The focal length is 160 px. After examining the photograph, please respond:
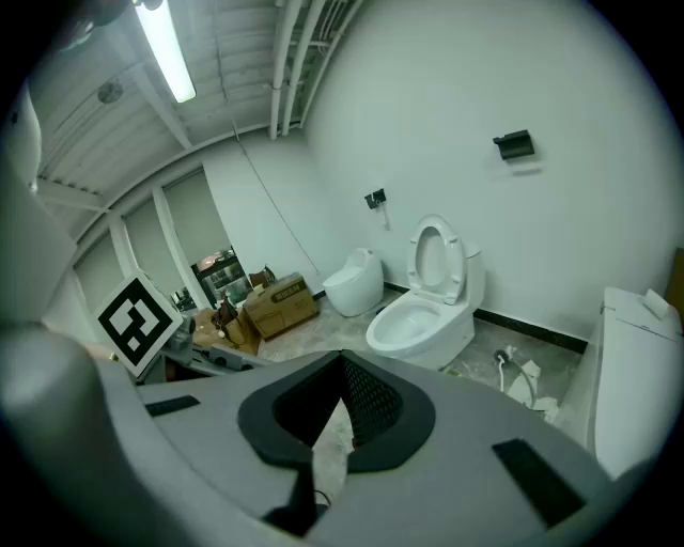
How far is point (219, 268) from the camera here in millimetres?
2135

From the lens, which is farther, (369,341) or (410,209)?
(410,209)

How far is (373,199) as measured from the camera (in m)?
1.366

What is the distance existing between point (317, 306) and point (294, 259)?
766 mm

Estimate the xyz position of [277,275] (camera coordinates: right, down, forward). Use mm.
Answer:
(-931, 12, 2225)

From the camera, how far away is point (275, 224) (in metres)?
2.132

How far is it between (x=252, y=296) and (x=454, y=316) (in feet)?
6.487

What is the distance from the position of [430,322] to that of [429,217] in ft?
1.994

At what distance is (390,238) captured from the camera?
1.557 m

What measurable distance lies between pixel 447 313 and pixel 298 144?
2.869 meters

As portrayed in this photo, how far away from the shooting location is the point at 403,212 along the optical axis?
125.9 cm

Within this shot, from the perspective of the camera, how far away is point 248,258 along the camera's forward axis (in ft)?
6.678

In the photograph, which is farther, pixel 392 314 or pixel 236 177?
pixel 236 177

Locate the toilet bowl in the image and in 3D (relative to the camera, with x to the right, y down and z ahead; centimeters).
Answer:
(419, 319), at (48.7, 28.8, 93.5)

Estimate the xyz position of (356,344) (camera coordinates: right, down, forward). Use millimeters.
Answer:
(122, 593, 1289)

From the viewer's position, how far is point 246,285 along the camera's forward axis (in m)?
2.340

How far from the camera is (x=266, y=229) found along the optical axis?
209.2 centimetres

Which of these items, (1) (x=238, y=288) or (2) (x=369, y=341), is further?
(1) (x=238, y=288)
